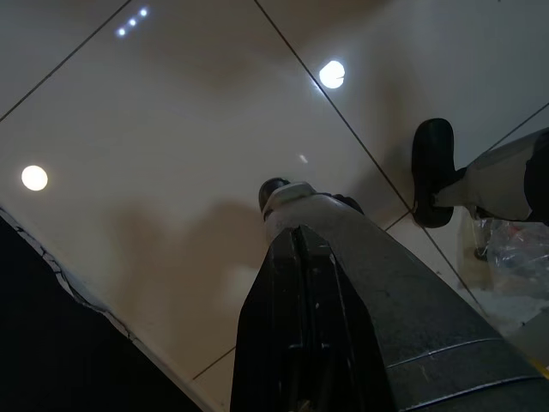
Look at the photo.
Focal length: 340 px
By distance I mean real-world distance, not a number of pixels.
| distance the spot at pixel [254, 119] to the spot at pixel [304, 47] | 142 mm |
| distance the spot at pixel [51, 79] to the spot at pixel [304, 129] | 420 mm |
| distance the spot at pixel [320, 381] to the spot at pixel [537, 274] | 719 mm |
